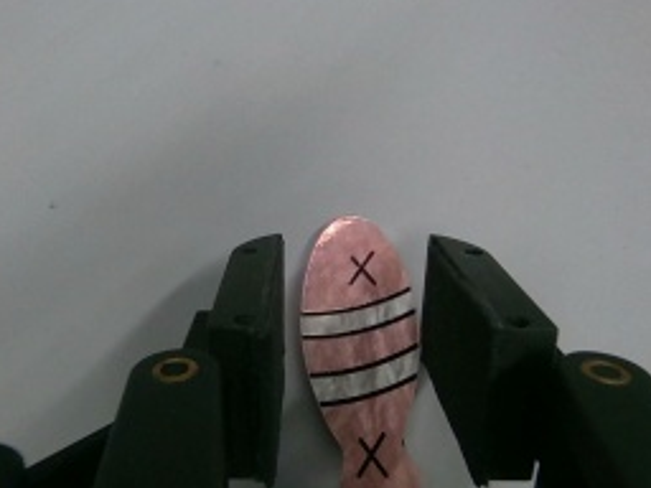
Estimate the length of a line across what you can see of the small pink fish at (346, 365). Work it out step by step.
True size ≈ 1.9 cm
Edge pixels: (307, 370), (419, 358)
Apparent size = √((419 - 307)² + (370 - 358)²) = 113 px
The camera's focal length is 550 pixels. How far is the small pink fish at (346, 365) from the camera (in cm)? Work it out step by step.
Depth = focal length × true size / apparent size = 550 × 1.9 / 113 = 9.2 cm
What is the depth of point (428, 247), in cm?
9.8
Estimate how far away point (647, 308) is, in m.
0.123
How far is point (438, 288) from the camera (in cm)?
9.1
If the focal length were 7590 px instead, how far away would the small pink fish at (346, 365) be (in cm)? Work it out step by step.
Depth = focal length × true size / apparent size = 7590 × 1.9 / 113 = 127.6 cm
